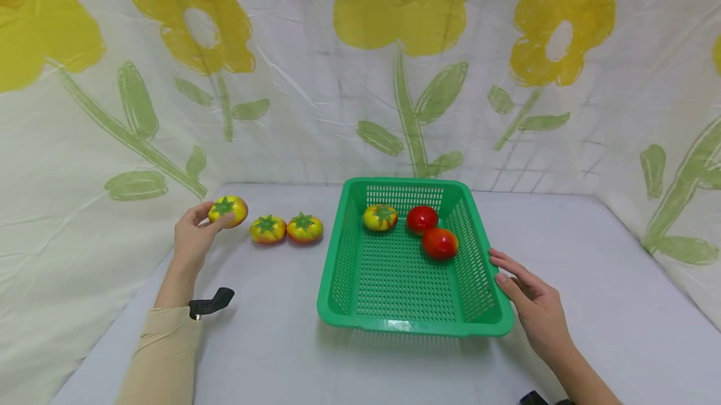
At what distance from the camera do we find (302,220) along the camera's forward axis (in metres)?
0.547

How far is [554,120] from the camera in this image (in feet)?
1.759

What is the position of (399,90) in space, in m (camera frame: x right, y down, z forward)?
(0.069, -0.246, 0.525)

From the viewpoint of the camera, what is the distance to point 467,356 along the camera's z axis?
16.02 inches

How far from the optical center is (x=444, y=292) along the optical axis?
1.595 ft

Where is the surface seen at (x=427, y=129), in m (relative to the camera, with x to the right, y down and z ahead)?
(0.138, -0.179, 0.583)

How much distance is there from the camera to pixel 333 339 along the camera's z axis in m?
0.426

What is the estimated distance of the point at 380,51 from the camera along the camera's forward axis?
475 mm

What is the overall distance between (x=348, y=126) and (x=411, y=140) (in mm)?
148

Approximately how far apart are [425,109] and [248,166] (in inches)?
18.02

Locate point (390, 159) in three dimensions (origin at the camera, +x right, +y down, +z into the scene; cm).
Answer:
(6.2, -11.8, 64.8)

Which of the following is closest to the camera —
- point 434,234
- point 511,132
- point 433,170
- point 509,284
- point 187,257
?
point 509,284

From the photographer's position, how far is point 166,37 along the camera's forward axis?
18.19 inches

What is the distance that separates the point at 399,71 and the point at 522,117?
27.2 centimetres

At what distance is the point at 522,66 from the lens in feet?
1.542

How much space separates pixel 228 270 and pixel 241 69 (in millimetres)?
433

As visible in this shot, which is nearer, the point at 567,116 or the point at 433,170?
the point at 567,116

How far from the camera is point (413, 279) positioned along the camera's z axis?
0.507 metres

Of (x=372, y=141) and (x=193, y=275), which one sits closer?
(x=193, y=275)

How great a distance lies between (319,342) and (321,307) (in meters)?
0.102

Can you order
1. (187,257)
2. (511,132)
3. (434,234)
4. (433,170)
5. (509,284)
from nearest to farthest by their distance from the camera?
1. (509,284)
2. (187,257)
3. (434,234)
4. (511,132)
5. (433,170)

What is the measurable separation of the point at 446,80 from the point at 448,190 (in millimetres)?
239
